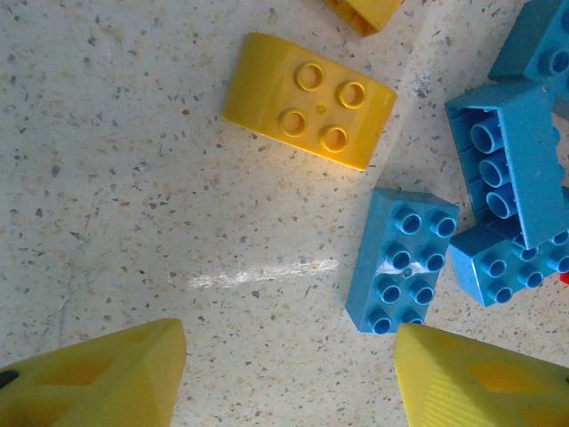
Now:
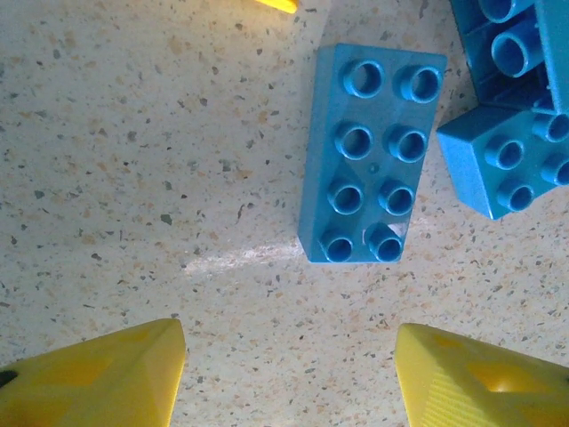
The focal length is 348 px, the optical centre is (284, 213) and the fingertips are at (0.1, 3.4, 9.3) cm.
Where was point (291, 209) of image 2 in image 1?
[343, 289]
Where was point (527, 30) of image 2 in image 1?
[508, 194]
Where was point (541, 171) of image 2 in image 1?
[517, 276]
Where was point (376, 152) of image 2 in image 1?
[411, 263]
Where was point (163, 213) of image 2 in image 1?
[254, 290]
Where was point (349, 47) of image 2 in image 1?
[400, 202]
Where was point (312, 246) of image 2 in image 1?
[362, 322]
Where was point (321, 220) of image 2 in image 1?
[371, 305]
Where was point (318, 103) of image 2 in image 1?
[373, 226]
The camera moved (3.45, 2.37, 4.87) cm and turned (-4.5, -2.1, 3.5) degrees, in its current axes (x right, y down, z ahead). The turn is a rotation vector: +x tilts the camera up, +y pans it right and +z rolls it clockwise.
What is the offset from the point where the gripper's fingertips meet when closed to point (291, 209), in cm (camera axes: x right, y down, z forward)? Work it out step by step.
In image 1: (343, 289)
Lens distortion: small
Without the rotation = (343, 289) rotated by (4.5, 2.1, -3.5) degrees = (359, 257)
Parallax in x = 359 - 291 = 68 px
Pixels from centre = 359 - 284 = 75 px
Depth = (focal length * move right - pixels from centre * move ahead) / parallax = (348 * 3.45 - 75 * 4.87) / 68 = (1200.6 - 365.25) / 68 = 835.35 / 68 = 12.3 cm
Right of the camera = (x - centre x) * depth / focal length = (291 - 284) * 12.3 / 348 = 0.2 cm
Down from the camera = (y - centre y) * depth / focal length = (209 - 213) * 12.3 / 348 = -0.1 cm
Offset = (right, down, depth) - fingertips = (0.2, -0.1, 12.3) - (0.1, 3.4, 9.3) = (0.1, -3.5, 3.0) cm
Between the fingers? no
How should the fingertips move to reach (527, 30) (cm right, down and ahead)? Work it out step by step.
In image 1: (508, 194)
Lens distortion: small
Without the rotation = (508, 194) rotated by (4.5, 2.1, -3.5) degrees = (526, 151)
Parallax in y = 151 - 30 = 121 px
Pixels from centre = 151 - 213 = -62 px
Depth = (focal length * move down - pixels from centre * move ahead) / parallax = (348 * 2.37 - (-62) * 4.87) / 121 = (824.76 - (-301.94)) / 121 = 1126.7 / 121 = 9.3 cm
Right of the camera = (x - centre x) * depth / focal length = (527 - 284) * 9.3 / 348 = 6.5 cm
Down from the camera = (y - centre y) * depth / focal length = (30 - 213) * 9.3 / 348 = -4.9 cm
Offset = (right, down, depth) - fingertips = (6.5, -4.9, 9.3) - (0.1, 3.4, 9.3) = (6.4, -8.3, 0.0) cm
Between the fingers? no
